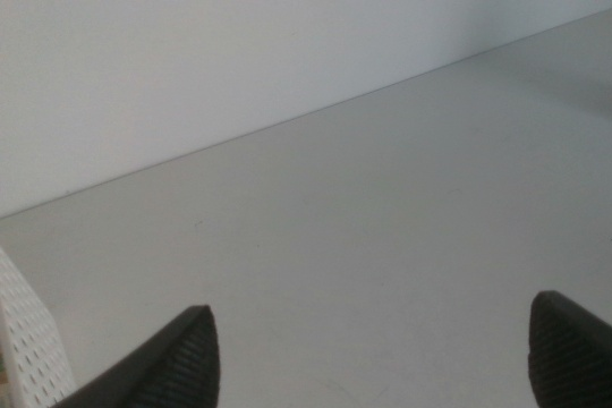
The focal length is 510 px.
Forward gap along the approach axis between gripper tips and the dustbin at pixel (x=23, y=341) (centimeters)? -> 19.5 cm
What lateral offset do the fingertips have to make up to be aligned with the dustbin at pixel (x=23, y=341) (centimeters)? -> left: 23.5 cm
